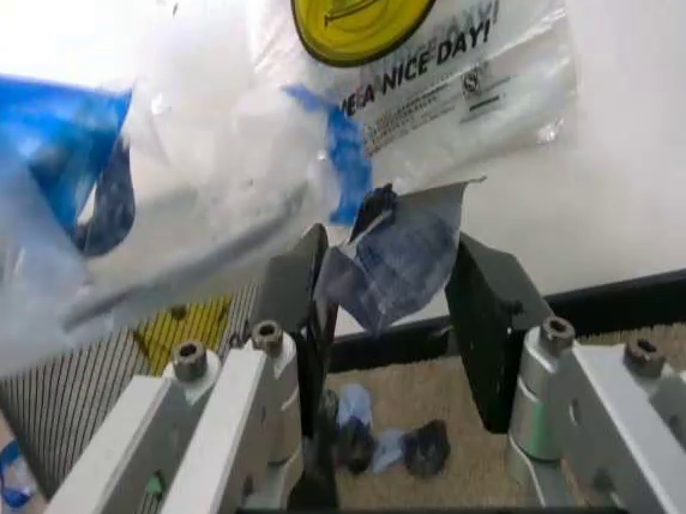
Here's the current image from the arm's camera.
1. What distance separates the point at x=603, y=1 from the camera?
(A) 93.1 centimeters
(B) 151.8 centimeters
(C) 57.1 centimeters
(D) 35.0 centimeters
D
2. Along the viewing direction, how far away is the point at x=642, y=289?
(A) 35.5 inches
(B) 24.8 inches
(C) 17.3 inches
C
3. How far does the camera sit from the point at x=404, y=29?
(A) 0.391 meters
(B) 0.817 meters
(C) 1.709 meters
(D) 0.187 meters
A
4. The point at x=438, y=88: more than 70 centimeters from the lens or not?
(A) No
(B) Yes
A
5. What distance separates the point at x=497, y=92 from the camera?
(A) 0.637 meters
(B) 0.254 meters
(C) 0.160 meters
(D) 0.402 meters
D
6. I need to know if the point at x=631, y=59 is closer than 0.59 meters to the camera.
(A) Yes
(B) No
A
